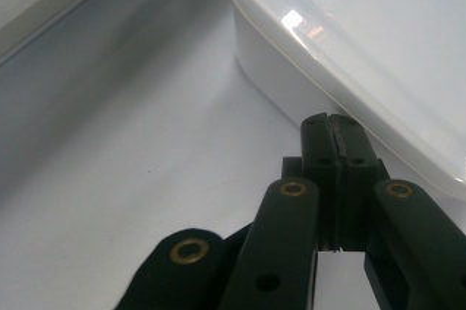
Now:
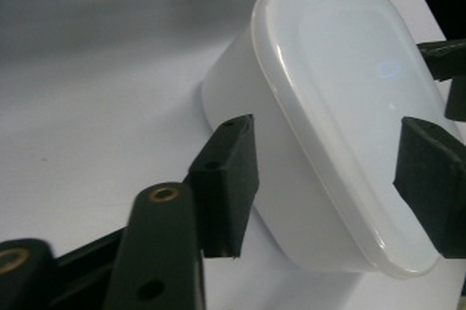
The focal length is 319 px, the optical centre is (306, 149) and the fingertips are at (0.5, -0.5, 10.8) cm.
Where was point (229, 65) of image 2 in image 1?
[250, 42]
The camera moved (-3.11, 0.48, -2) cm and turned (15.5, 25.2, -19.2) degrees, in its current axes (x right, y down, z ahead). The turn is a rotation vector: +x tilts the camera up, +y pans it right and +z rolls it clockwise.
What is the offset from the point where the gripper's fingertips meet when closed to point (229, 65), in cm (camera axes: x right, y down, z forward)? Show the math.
Same point in image 1: (250, 42)
Lens distortion: small
Corrected for the turn = (250, 42) rotated by (-15.5, -25.2, 19.2) degrees = (125, 83)
Shift in x = 125 - 229 = -104 px
Pixels from centre = 125 - 306 = -181 px
Depth = (focal length * move right - pixels from centre * move ahead) / shift = (319 * (-3.11) - (-181) * (-2)) / (-104) = (-992.09 - 362) / (-104) = -1354.09 / (-104) = 13.0 cm
Right of the camera = (x - centre x) * depth / focal length = (229 - 306) * 13.0 / 319 = -3.1 cm
Down from the camera = (y - centre y) * depth / focal length = (65 - 149) * 13.0 / 319 = -3.4 cm
From the fingertips = (right, down, depth) - fingertips = (-3.1, -3.4, 13.0) - (0.5, -0.5, 10.8) = (-3.6, -2.9, 2.2) cm
Would the fingertips close on that exact spot? no
